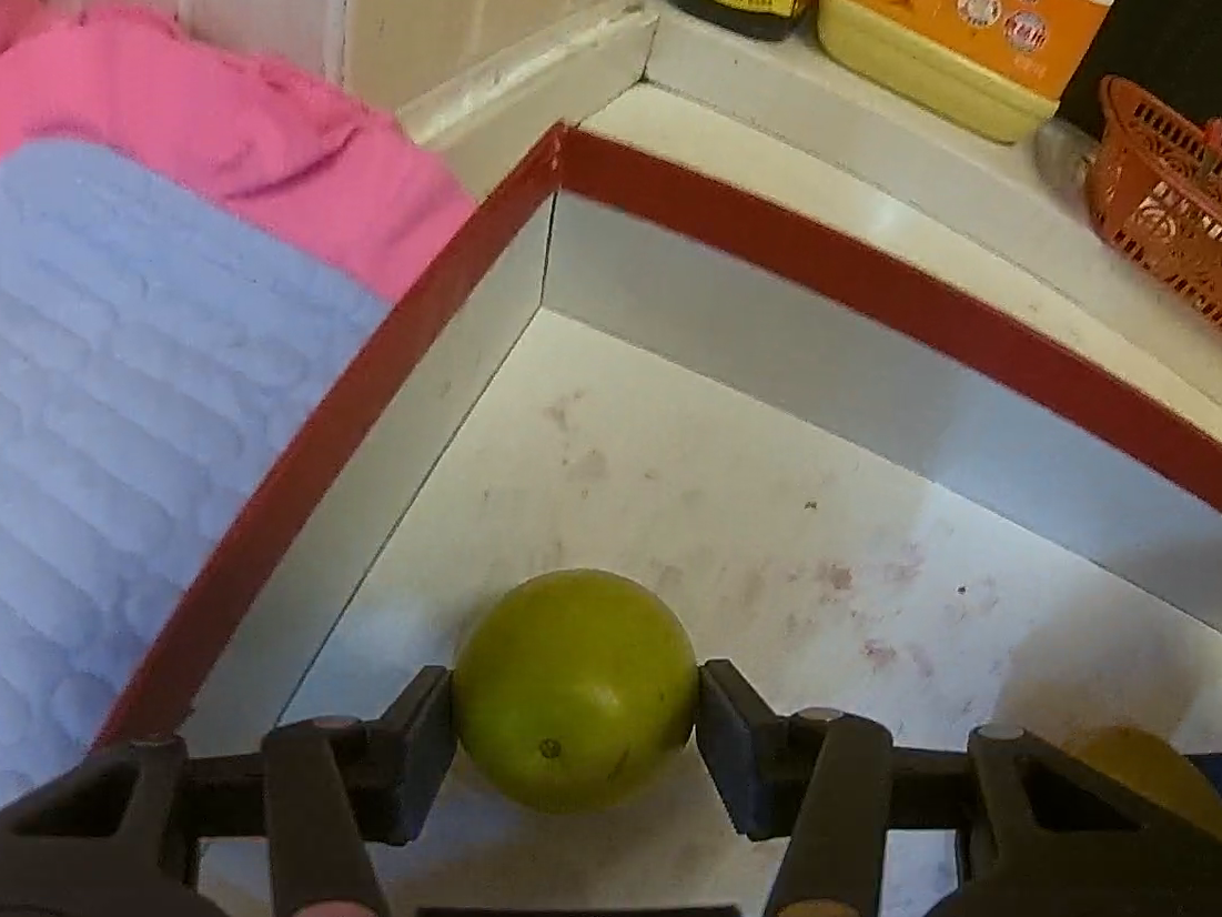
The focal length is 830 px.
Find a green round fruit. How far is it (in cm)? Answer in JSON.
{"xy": [572, 689], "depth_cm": 13.0}
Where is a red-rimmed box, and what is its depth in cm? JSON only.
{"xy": [905, 295], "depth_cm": 18.9}
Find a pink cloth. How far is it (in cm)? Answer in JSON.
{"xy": [128, 96], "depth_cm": 22.1}
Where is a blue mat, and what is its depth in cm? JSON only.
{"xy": [17, 395], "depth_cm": 20.5}
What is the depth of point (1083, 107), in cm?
41.2
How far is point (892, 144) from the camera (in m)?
0.394
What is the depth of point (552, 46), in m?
0.346
